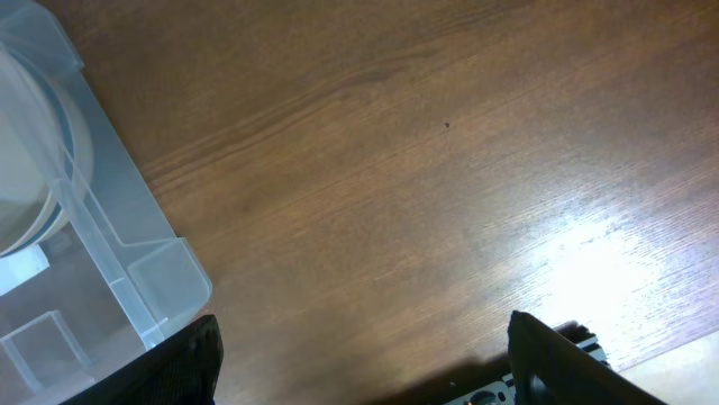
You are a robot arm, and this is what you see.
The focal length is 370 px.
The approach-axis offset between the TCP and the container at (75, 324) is 9.2 inches.
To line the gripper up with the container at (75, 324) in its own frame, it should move 12.3 inches to the left and 8.6 inches down.
